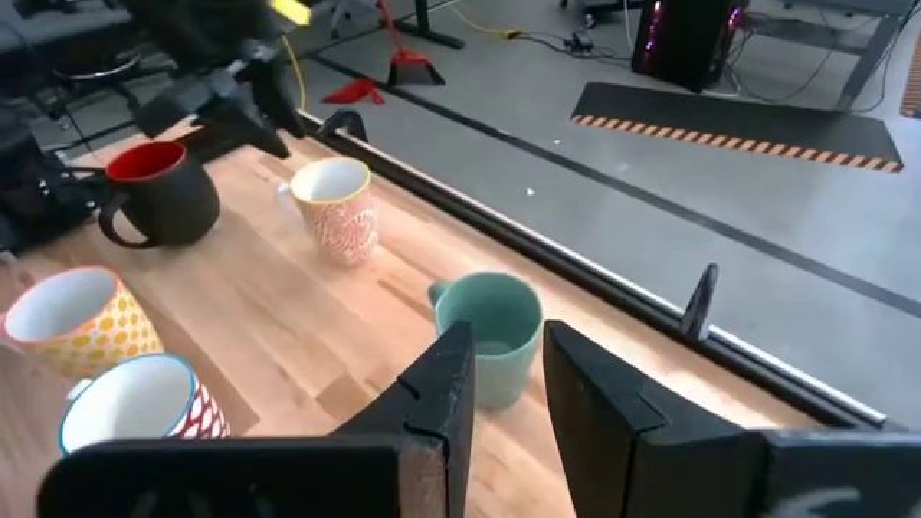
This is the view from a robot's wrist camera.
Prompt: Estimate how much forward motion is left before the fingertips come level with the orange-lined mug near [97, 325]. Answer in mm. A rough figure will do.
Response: 241 mm

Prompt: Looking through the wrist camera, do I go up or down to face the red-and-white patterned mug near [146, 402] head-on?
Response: Down

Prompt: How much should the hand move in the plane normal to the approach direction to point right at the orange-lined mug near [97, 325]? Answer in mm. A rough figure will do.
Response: 317 mm left, 129 mm down

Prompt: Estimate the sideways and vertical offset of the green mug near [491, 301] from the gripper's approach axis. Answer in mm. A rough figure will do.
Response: 8 mm right, 128 mm down

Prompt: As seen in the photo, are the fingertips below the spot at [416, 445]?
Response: No

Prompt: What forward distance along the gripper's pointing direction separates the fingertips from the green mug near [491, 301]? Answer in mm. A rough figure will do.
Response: 288 mm

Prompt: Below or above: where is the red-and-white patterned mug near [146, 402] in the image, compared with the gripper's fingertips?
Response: Below

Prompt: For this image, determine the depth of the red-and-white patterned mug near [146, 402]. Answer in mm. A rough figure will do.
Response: 349 mm

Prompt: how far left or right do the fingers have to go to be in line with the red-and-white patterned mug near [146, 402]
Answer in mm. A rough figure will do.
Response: 255 mm left

